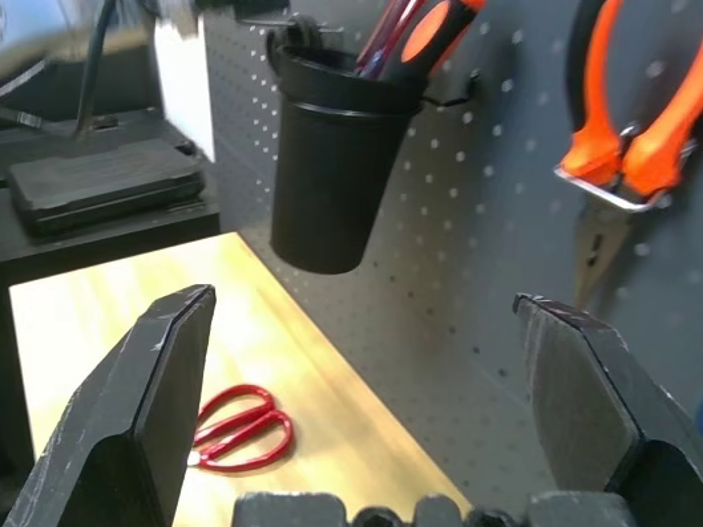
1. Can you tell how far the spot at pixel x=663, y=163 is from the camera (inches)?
8.2 in
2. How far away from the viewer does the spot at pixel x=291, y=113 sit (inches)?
10.8 in
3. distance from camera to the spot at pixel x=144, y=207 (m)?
0.975 m
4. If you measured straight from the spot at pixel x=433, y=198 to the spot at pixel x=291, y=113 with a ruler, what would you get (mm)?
125 mm
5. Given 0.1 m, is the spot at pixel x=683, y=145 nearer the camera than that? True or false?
false
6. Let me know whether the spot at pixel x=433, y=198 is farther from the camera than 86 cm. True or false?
false
